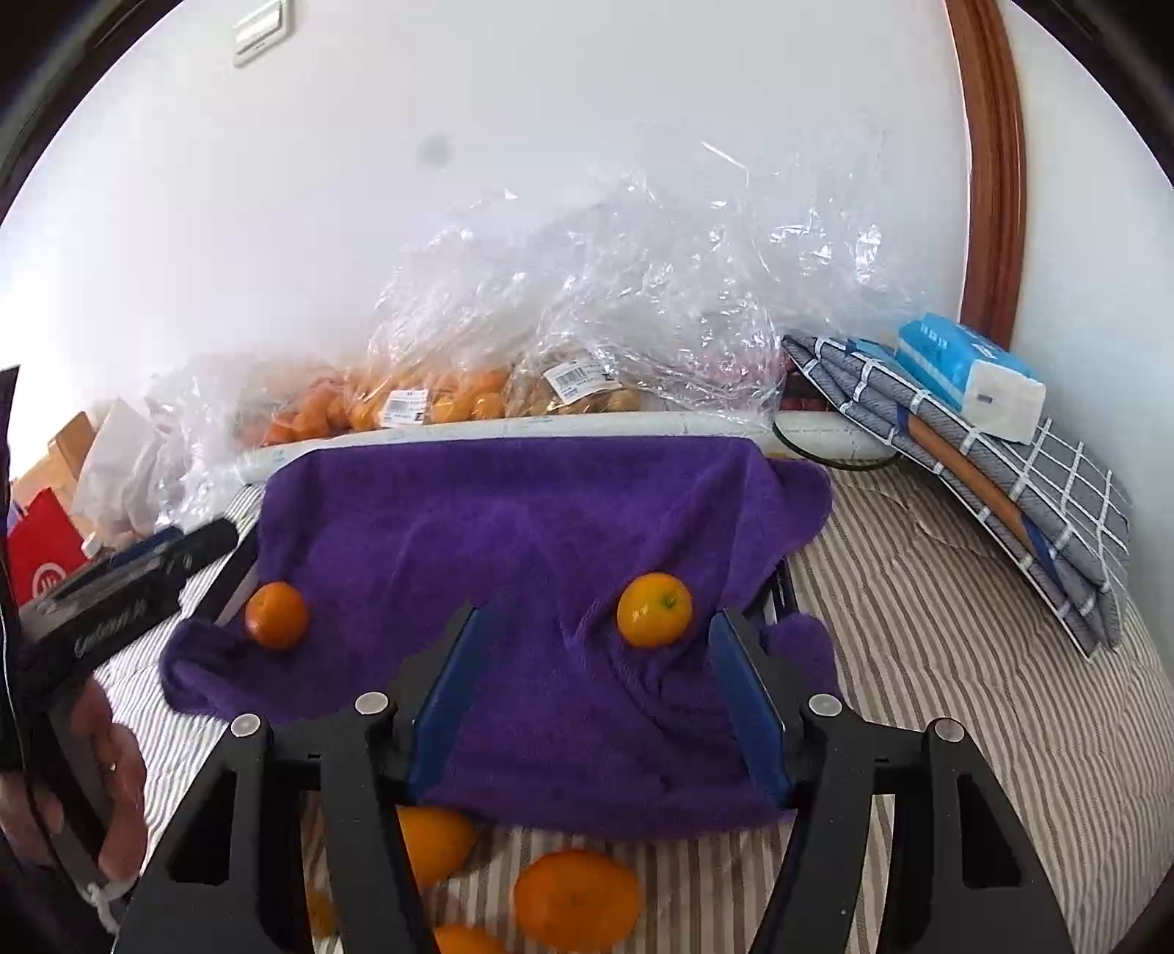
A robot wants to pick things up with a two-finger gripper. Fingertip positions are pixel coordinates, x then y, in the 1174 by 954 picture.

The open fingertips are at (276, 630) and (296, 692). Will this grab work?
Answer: No

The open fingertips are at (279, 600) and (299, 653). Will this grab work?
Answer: Yes

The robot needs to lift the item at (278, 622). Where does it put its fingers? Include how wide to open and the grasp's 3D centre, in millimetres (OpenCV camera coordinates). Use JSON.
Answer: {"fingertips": [[252, 661], [319, 591]], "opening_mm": 63, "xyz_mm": [-180, 74, 211]}

